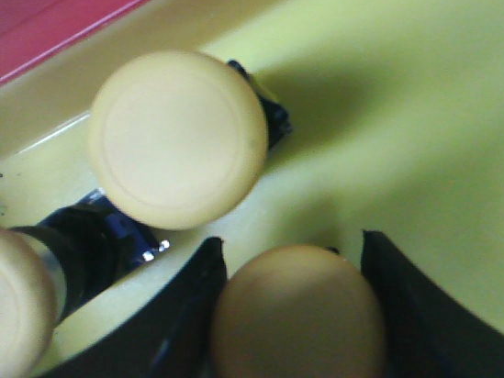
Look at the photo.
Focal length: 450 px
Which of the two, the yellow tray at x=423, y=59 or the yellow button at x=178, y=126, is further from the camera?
The yellow tray is the more distant one.

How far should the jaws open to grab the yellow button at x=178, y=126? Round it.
4 cm wide.

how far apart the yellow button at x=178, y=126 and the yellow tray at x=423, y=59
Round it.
Just about 11 cm.

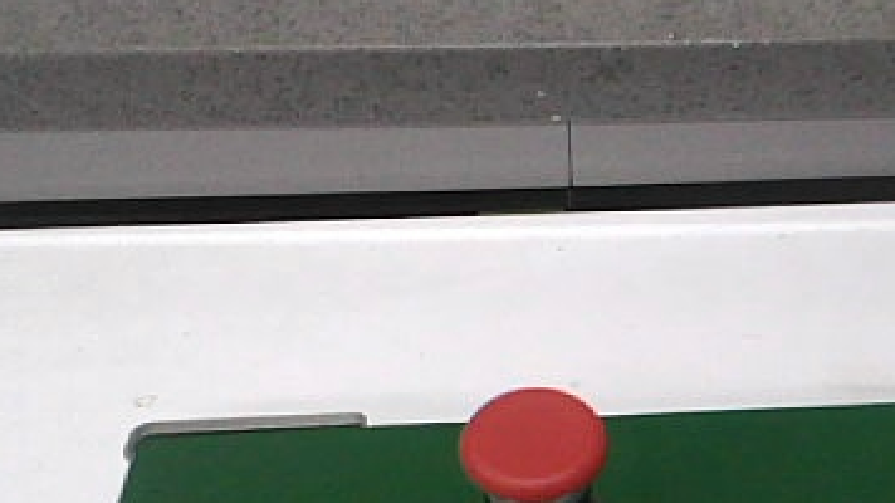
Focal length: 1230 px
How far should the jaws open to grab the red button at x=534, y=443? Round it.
4 cm wide.

